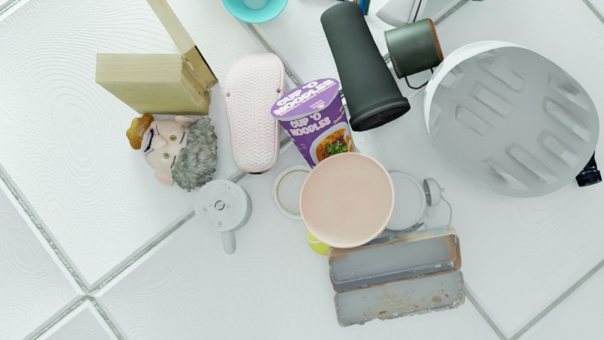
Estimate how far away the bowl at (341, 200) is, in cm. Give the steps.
Edge pixels: (345, 152), (345, 248)
Physical size across the line of sight ≈ 15.2 cm
Size in the image = 248 − 152 = 96 px
Focal length ≈ 690 px
Depth = focal length × physical size ÷ size in the image = 690 × 15.2 ÷ 96 = 109.2 cm
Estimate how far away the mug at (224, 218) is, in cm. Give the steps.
Edge pixels: (195, 194), (236, 246)
Physical size across the line of sight ≈ 10.7 cm
Size in the image = √((236 − 195)² + (246 − 194)²) = 66 px
Depth = focal length × physical size ÷ size in the image = 690 × 10.7 ÷ 66 = 111.9 cm
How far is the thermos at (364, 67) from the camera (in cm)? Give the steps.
Edge pixels: (327, 9), (385, 124)
Physical size across the line of sight ≈ 21.9 cm
Size in the image = √((385 − 327)² + (124 − 9)²) = 129 px
Depth = focal length × physical size ÷ size in the image = 690 × 21.9 ÷ 129 = 117.1 cm
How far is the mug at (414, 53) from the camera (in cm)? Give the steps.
Edge pixels: (405, 24), (424, 86)
Physical size across the line of sight ≈ 10.8 cm
Size in the image = √((424 − 405)² + (86 − 24)²) = 65 px
Depth = focal length × physical size ÷ size in the image = 690 × 10.8 ÷ 65 = 114.6 cm
